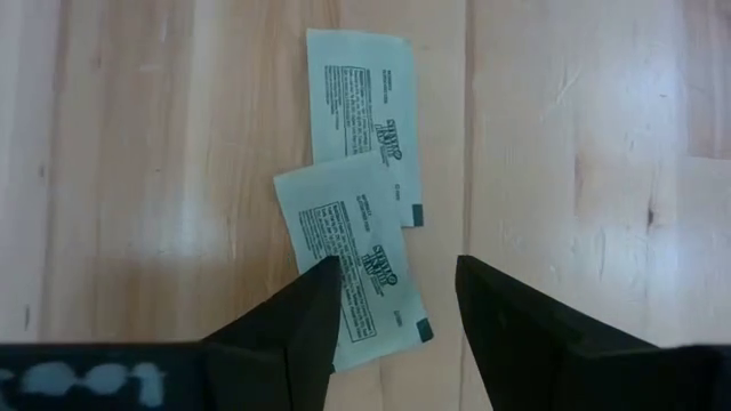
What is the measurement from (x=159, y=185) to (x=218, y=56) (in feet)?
0.135

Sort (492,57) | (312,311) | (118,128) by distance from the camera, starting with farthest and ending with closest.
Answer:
(492,57), (118,128), (312,311)

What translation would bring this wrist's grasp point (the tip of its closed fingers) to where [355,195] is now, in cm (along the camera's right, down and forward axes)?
(-1.4, -2.3, 0.2)

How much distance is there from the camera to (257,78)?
11.0cm

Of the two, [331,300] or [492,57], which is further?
[492,57]

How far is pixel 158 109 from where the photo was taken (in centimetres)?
10.4

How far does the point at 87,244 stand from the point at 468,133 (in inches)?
4.62

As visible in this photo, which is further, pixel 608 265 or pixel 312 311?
pixel 608 265

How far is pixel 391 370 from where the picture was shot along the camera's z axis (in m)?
0.114

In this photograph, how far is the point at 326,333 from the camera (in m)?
0.084

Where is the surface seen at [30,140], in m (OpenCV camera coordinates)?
(-0.090, -0.018, 0.097)

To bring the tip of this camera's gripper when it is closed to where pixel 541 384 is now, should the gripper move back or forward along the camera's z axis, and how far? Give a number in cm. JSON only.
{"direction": "back", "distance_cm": 4.6}

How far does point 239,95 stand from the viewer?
0.357 ft

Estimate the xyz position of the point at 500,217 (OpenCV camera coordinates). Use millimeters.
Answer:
(45, 3, 124)

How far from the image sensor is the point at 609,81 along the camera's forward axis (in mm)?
136

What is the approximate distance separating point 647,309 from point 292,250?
0.424 ft

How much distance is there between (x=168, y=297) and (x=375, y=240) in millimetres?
61

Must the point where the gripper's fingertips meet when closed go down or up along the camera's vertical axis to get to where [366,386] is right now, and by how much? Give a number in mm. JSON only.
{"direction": "down", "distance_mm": 35}

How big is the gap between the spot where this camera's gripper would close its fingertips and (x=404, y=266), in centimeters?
0.5

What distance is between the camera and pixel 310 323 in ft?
0.229

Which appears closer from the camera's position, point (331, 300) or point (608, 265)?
point (331, 300)

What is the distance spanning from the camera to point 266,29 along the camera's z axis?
4.38 inches

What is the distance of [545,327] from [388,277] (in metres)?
0.054

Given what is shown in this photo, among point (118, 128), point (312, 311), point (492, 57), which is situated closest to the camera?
point (312, 311)

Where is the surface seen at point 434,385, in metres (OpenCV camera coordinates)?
(0.021, 0.056, 0.117)

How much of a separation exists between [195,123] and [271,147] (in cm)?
2.2

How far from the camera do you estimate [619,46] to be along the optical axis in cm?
13.7
